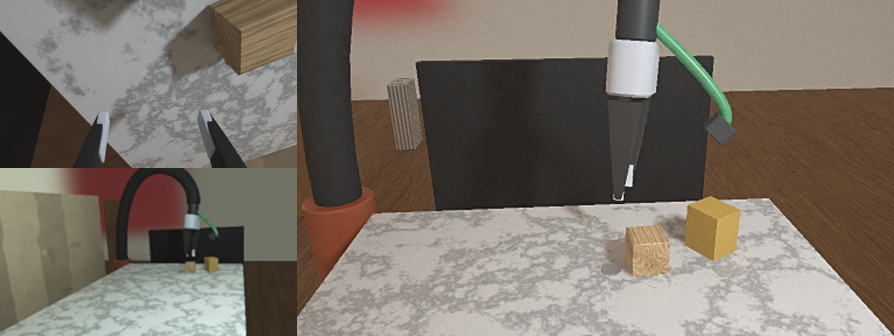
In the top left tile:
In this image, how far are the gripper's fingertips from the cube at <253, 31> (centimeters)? 8.0 centimeters
